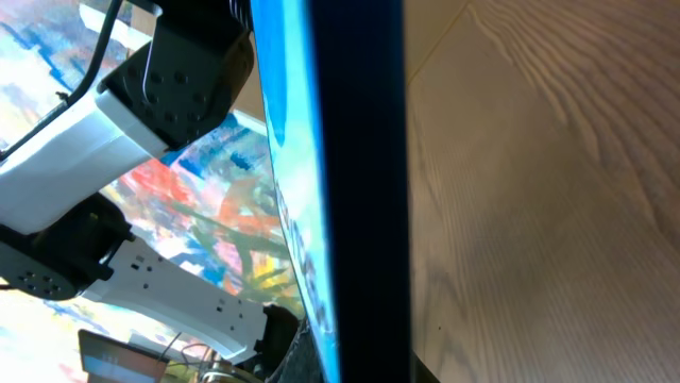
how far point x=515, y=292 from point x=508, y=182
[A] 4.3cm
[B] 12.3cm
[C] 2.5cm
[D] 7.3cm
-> B
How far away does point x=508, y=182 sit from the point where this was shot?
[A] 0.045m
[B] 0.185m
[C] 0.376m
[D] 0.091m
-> C
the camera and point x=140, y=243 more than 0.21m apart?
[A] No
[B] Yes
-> B
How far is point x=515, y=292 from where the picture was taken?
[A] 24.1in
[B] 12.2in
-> B
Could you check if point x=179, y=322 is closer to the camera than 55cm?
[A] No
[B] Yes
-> B
